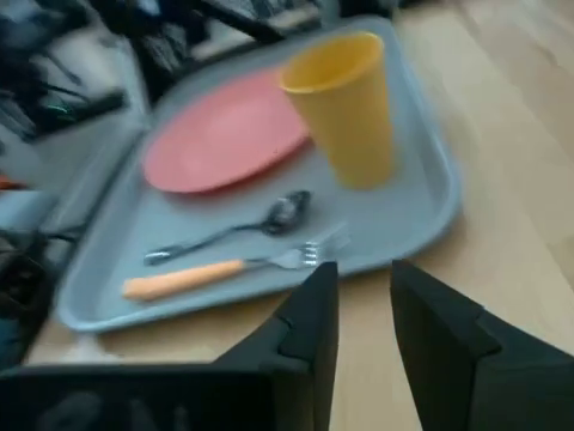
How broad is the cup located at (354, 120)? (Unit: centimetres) 6.6 centimetres, roughly.
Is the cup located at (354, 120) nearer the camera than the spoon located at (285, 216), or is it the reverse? Pretty sure it's the cup.
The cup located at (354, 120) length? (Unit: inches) My estimate is 4.6 inches.
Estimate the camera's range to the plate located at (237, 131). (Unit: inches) 19.4 inches, roughly.
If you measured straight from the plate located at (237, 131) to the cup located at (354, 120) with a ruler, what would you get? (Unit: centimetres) About 25.5 centimetres.
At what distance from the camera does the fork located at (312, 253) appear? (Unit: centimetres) 30.2 centimetres.
